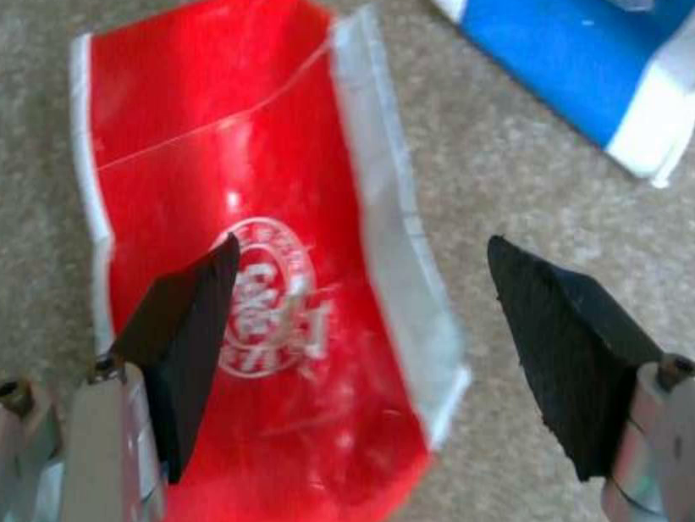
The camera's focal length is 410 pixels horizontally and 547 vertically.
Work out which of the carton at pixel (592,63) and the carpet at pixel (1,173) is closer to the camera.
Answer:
The carpet
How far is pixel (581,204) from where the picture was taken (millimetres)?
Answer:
About 186 mm
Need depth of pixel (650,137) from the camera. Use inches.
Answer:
About 7.4 in
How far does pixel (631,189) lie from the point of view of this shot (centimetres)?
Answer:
About 19.1 cm
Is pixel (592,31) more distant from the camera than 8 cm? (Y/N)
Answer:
Y
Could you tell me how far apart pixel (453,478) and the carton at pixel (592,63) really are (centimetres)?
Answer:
About 14.7 cm
